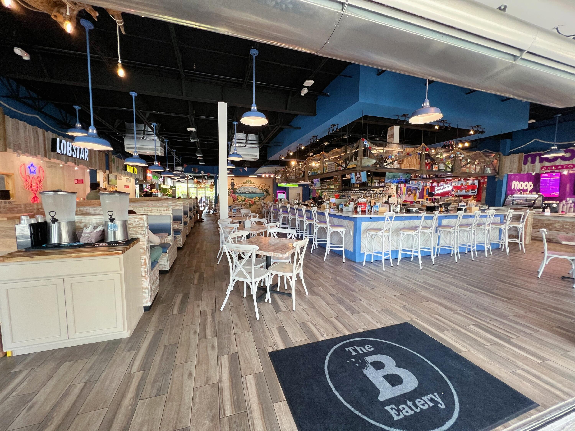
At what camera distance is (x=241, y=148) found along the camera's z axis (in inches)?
432

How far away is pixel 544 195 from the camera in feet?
28.6

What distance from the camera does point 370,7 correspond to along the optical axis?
1.83m

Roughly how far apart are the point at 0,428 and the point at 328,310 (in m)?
2.90

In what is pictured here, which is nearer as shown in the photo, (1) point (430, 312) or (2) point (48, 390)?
(2) point (48, 390)

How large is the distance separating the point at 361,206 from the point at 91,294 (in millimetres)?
5328

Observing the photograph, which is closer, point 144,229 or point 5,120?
point 144,229

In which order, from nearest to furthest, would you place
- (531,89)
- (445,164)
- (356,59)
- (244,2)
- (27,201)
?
(244,2) → (356,59) → (531,89) → (27,201) → (445,164)

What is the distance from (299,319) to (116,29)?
5678 millimetres

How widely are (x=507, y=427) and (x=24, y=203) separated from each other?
24.7 feet

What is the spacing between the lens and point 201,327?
2607mm

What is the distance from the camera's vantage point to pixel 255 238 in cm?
369

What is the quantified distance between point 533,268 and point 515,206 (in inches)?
219

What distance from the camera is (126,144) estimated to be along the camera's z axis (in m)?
9.29

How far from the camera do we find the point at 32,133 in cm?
560

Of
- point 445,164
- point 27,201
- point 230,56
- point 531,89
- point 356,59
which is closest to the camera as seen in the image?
point 356,59

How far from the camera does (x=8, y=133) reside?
4.89 metres

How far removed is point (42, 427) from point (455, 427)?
274 centimetres

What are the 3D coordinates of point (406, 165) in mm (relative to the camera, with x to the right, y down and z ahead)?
(3998, -1687, 7383)

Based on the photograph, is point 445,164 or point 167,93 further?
point 445,164

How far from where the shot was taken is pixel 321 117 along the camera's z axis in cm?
628

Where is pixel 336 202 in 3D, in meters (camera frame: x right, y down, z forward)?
(2.22, -0.57, 9.88)

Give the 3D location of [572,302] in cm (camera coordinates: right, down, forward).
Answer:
(431, 132, 332)
